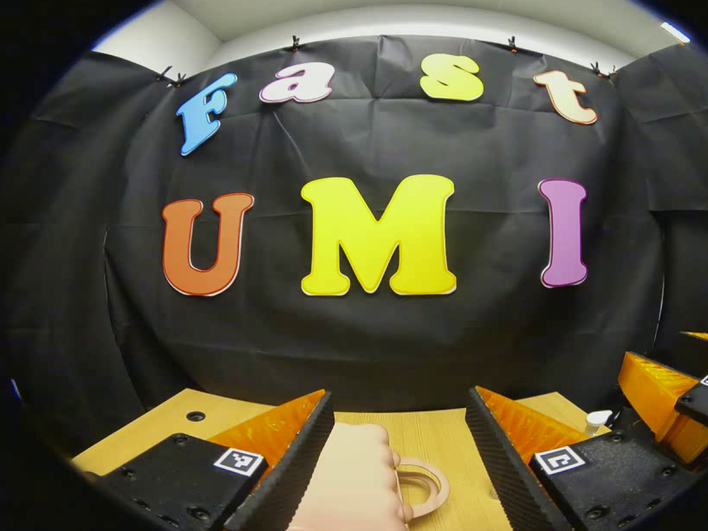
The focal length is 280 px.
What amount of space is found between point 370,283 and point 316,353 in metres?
0.220

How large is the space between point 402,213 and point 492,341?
38.2 cm

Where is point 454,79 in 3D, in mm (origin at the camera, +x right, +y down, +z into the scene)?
(236, -584, 547)

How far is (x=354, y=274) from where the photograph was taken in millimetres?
579

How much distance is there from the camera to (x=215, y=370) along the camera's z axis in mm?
630

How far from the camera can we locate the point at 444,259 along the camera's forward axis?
21.69 inches

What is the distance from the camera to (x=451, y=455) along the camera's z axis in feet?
1.277

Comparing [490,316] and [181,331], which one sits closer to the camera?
[490,316]

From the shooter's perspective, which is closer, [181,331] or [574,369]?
[574,369]

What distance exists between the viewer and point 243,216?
61.6 cm

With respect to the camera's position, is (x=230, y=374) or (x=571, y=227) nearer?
(x=571, y=227)

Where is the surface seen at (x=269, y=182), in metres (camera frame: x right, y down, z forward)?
(-0.209, -0.222, 0.610)

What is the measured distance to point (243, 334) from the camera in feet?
2.018

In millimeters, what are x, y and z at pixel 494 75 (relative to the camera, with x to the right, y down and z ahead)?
(360, -636, 532)

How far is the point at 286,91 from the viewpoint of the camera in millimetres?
612

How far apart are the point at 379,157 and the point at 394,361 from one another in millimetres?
519

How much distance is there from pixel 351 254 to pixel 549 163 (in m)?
0.557

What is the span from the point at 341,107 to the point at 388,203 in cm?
32.4

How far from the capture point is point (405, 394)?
1.854ft

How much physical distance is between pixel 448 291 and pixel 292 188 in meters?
0.435

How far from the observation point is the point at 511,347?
0.530m
